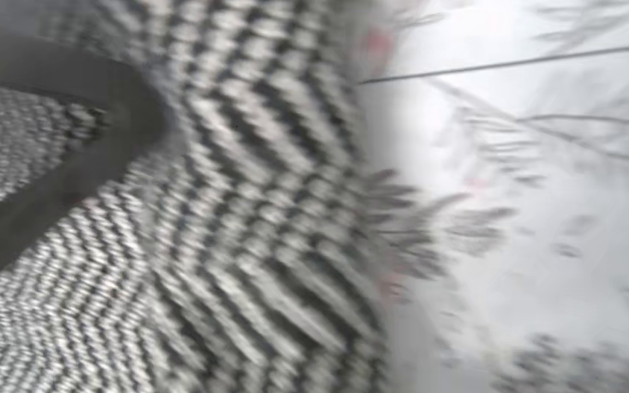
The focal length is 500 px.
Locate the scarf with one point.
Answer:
[215, 208]

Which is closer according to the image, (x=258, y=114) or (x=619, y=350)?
(x=619, y=350)

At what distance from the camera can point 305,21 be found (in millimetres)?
135

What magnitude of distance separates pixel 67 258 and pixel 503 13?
16.7 centimetres

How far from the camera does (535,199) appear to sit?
0.122 meters

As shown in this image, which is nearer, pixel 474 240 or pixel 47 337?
pixel 474 240

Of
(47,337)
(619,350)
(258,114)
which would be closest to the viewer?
(619,350)

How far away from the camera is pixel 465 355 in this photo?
0.126 m

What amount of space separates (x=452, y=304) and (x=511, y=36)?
6.0 cm

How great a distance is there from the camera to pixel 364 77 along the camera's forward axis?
0.143 meters

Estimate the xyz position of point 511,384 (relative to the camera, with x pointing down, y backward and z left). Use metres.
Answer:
(0.043, -0.121, -0.047)

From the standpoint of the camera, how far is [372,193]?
14.0 cm

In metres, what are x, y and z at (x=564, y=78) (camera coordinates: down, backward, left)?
(-0.023, -0.121, -0.055)

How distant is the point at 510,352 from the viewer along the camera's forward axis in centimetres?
12.2

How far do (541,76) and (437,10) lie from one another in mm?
30

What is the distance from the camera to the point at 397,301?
0.135 m

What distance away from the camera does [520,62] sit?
4.95 inches
